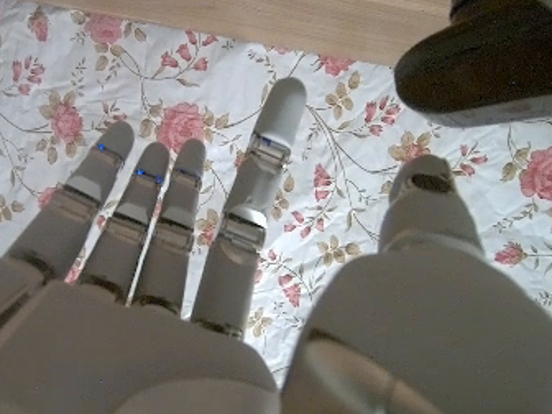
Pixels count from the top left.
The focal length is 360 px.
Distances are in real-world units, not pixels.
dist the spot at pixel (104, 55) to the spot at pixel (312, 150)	37.0 cm
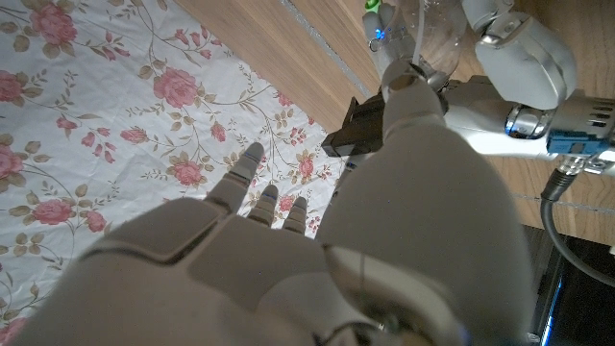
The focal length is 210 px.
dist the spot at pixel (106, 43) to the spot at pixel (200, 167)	27.3 cm
